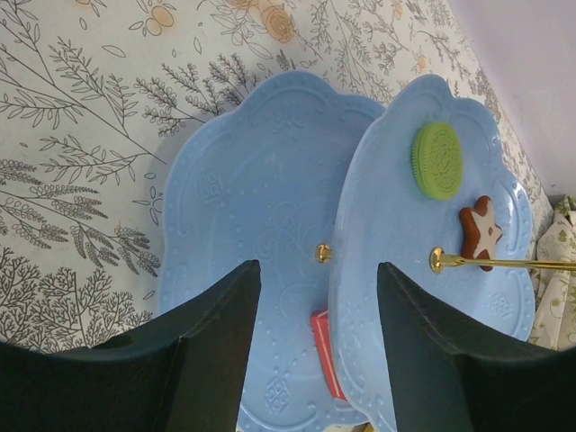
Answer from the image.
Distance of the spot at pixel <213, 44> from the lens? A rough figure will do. 0.26 m
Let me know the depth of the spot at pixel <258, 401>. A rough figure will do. 0.26 m
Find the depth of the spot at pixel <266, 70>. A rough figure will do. 0.28 m
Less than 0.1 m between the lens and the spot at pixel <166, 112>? nope
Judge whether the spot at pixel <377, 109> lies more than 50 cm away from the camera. nope
